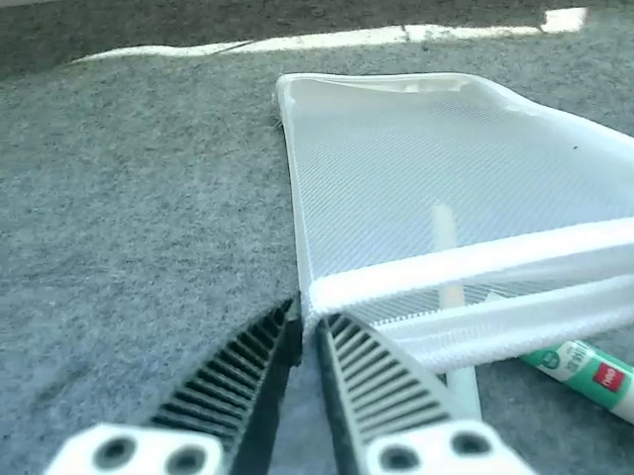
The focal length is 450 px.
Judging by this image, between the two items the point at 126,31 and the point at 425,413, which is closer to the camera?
the point at 425,413

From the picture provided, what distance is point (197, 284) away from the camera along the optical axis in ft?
0.748

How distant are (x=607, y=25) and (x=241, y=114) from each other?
0.890 feet

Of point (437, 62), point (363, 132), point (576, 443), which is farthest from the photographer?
point (437, 62)

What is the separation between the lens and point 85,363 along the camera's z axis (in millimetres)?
209

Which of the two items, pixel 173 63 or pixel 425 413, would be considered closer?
pixel 425 413

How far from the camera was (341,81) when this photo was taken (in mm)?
303

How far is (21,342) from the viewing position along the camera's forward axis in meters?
0.218

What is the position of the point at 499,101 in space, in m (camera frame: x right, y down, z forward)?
(0.103, -0.076, 0.253)

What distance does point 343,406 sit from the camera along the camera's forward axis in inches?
3.44

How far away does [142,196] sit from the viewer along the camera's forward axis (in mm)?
266

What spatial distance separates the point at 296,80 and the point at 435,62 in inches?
3.85

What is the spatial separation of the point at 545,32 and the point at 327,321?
1.024 ft

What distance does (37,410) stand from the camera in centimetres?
19.9

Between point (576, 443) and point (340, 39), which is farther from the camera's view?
point (340, 39)

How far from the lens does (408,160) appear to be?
0.762 feet

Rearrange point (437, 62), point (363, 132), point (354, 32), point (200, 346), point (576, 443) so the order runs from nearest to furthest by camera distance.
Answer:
point (576, 443)
point (200, 346)
point (363, 132)
point (437, 62)
point (354, 32)

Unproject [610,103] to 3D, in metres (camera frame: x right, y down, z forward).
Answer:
(0.182, -0.082, 0.277)

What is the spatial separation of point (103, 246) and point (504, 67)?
278 millimetres

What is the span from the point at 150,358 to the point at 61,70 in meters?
0.259

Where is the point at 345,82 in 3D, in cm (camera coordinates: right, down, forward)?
(1.9, -10.3, 30.2)

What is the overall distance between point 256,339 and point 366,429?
0.118 ft

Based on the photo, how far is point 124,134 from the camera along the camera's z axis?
0.980ft
